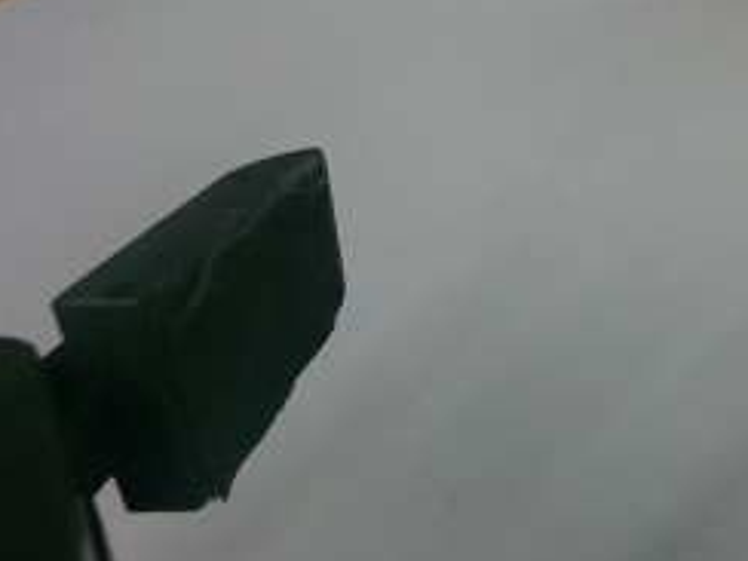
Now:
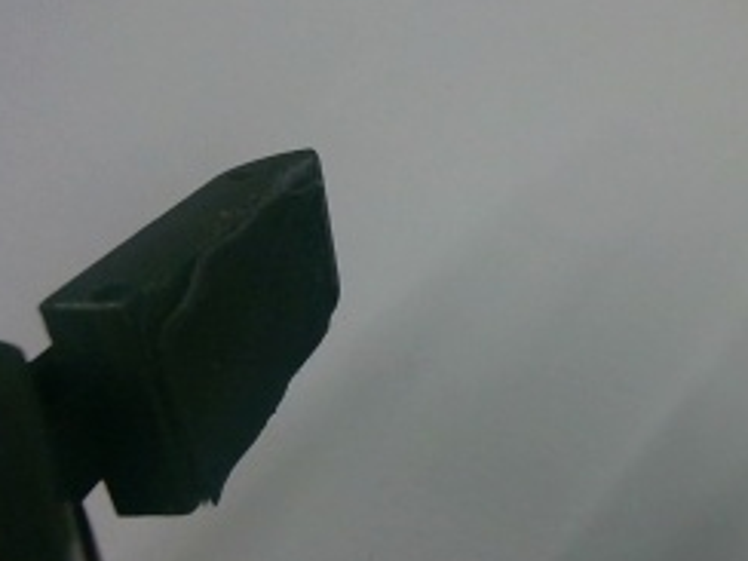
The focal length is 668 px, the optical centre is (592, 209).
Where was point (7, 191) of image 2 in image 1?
[121, 161]
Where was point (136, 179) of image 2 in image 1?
[236, 156]
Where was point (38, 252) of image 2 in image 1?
[150, 216]
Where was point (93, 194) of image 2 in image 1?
[197, 168]
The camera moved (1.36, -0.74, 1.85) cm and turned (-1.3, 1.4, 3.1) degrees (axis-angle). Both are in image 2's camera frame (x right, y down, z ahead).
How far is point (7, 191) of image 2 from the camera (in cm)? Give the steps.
Same point in image 1: (121, 161)
Lens distortion: small
Corrected for the turn = (121, 161) rotated by (1.3, -1.4, -3.1) degrees = (93, 171)
Parallax in x = 93 - 7 = 86 px
Pixels from centre = 93 - 592 = -499 px
Depth = (focal length * move right - pixels from centre * move ahead) / parallax = (668 * 1.36 - (-499) * 1.85) / 86 = (908.48 - (-923.15)) / 86 = 1831.63 / 86 = 21.3 cm
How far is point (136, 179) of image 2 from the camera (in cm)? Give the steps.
Same point in image 1: (236, 156)
Lens distortion: small
Corrected for the turn = (236, 156) rotated by (1.3, -1.4, -3.1) degrees = (211, 160)
Parallax in x = 211 - 136 = 75 px
Pixels from centre = 211 - 592 = -381 px
Depth = (focal length * move right - pixels from centre * move ahead) / parallax = (668 * 1.36 - (-381) * 1.85) / 75 = (908.48 - (-704.85)) / 75 = 1613.33 / 75 = 21.5 cm
